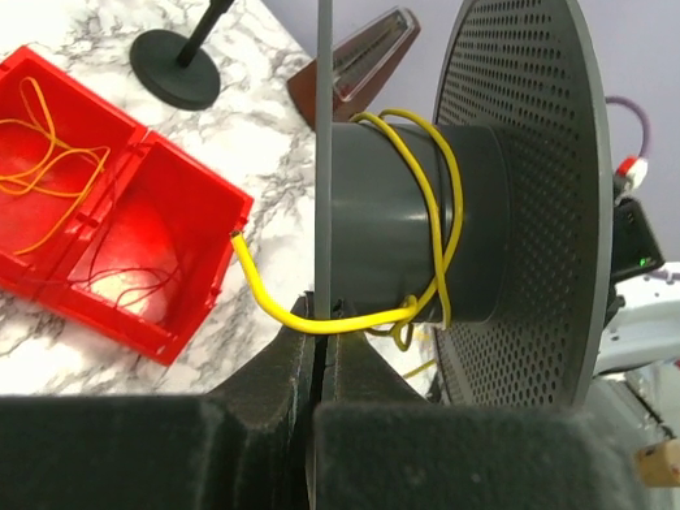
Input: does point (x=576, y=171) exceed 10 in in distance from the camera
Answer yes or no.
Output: No
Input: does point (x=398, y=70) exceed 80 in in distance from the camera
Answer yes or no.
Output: No
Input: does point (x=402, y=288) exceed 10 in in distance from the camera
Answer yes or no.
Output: No
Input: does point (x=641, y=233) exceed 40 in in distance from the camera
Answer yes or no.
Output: No
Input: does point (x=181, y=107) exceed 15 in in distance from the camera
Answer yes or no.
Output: Yes
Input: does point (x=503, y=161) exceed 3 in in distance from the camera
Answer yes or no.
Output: Yes
